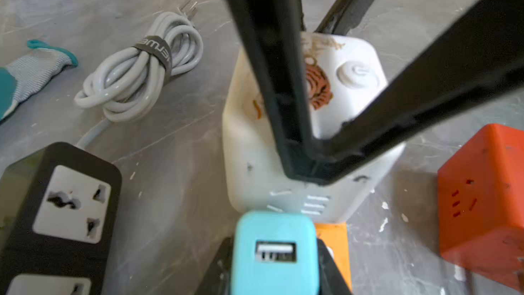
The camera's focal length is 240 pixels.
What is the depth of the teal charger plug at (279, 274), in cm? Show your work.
True size ≈ 2.6 cm
Edges: (231, 274), (318, 274)
Size in the image = 318 - 231 = 87 px
Depth = focal length * true size / size in the image = 240 * 2.6 / 87 = 7.2 cm
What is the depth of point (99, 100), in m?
0.162
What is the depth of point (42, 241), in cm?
11.3
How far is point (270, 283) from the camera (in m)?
0.070
